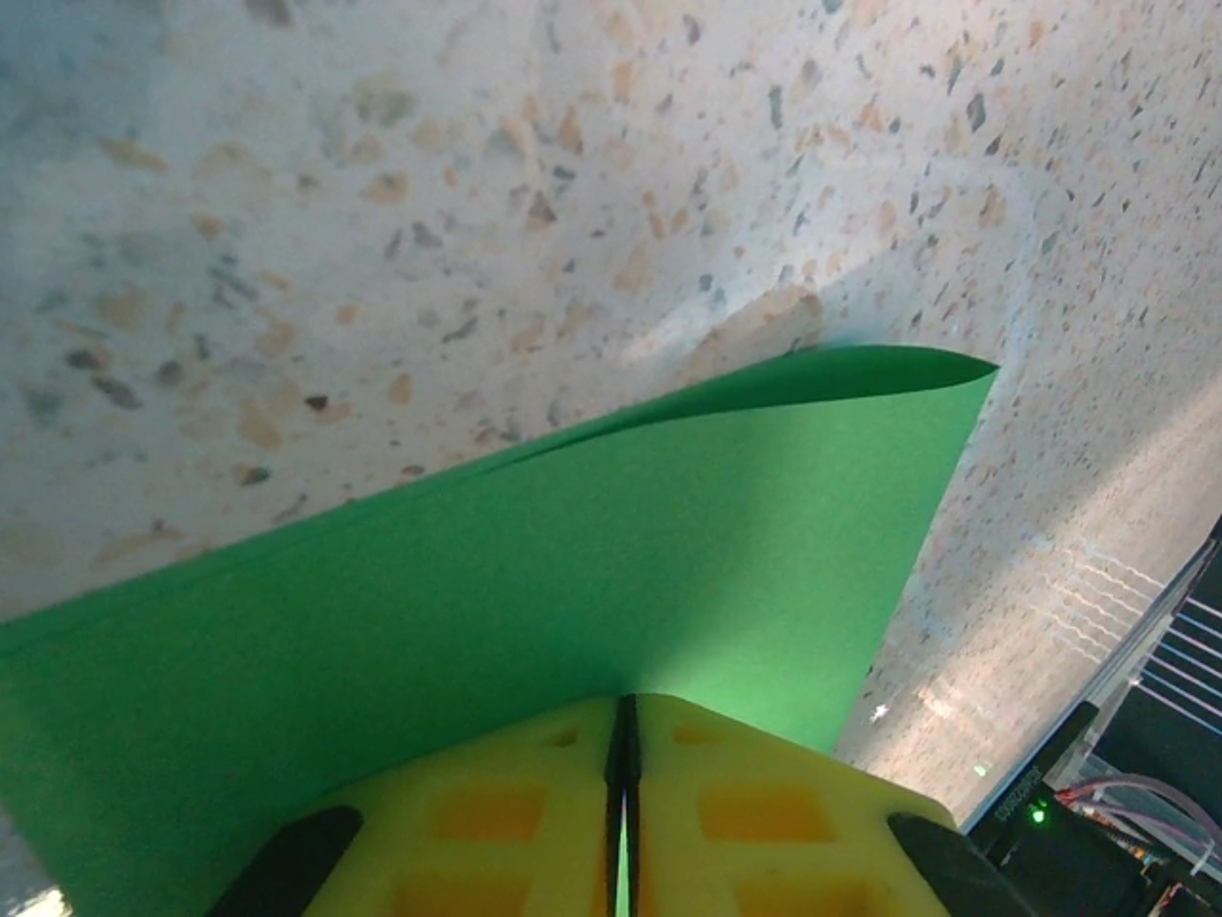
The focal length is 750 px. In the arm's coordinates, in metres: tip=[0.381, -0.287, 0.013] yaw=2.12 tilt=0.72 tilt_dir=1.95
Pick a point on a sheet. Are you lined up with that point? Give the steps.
Sheet: at (575, 575)
Where the gripper would land if lowered vertically: (613, 723)
Offset right in the picture ~ -0.006 m
Offset up in the picture ~ 0.030 m
Picture right, in the arm's axes = (cos(yaw), sin(yaw)) = (cos(2.12), sin(2.12)) = (-0.522, 0.853)
Picture up, in the arm's axes = (-sin(yaw), cos(yaw)) = (-0.853, -0.522)
Move = offset right * picture right + offset up * picture up = -0.006 * (-0.522, 0.853) + 0.030 * (-0.853, -0.522) = (-0.022, -0.021) m
Goal = tip + move = (0.381, -0.287) + (-0.022, -0.021) = (0.359, -0.308) m
Length of the move = sqrt((-0.022)**2 + (-0.021)**2) = 0.030 m
Lined up (within 0.02 m)? 0.030 >= 0.02, so no
